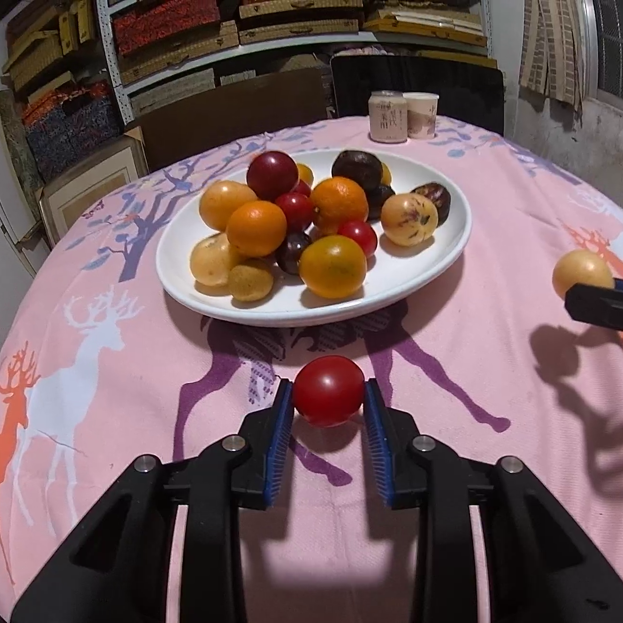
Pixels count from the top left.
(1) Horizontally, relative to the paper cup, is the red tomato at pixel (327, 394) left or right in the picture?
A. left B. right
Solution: A. left
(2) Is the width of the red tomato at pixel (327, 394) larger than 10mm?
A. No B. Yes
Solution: B. Yes
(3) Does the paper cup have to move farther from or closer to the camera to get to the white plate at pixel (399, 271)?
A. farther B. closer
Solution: B. closer
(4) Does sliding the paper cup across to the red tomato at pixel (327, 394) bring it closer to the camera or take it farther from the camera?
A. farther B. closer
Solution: B. closer
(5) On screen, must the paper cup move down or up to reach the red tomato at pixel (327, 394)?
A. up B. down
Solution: B. down
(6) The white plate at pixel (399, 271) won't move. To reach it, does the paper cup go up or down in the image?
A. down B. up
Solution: A. down
